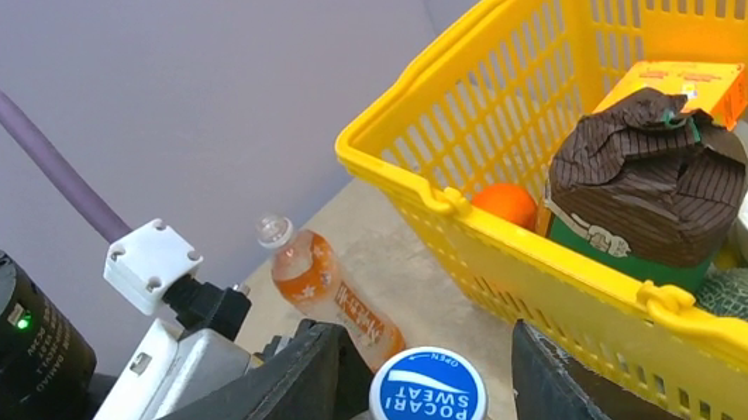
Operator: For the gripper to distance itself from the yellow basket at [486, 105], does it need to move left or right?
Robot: left
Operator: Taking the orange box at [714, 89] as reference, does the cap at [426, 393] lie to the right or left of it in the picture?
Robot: left
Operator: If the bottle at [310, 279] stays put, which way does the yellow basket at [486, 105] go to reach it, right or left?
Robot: left
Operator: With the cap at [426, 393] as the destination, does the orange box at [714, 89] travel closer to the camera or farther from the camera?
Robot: closer
